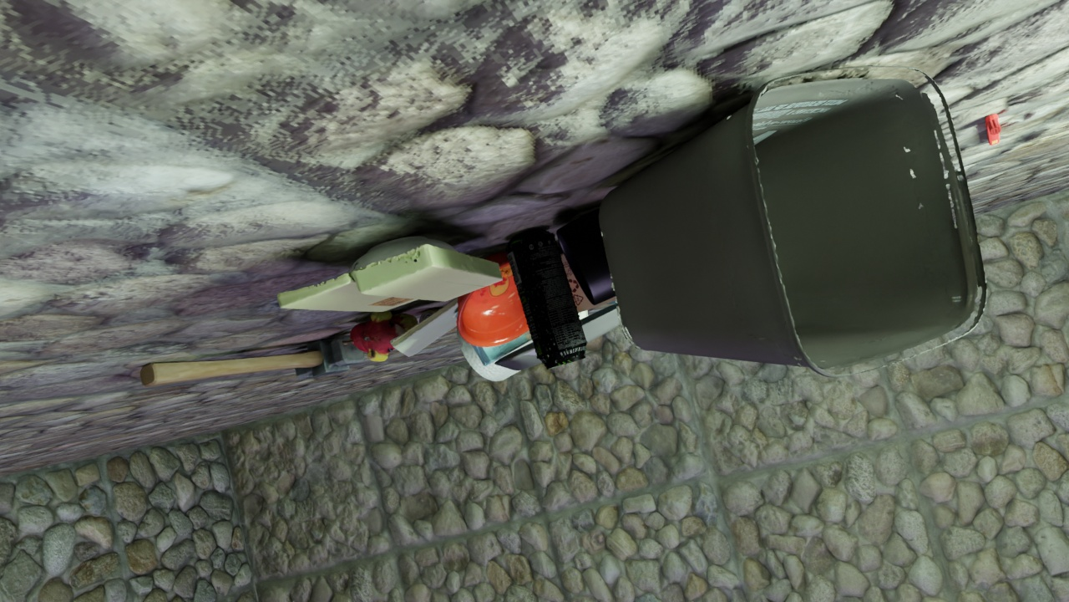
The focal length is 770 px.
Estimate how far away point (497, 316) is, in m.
0.913
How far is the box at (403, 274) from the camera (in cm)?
66.4
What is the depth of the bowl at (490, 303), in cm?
85.9
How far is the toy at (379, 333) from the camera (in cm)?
106.6
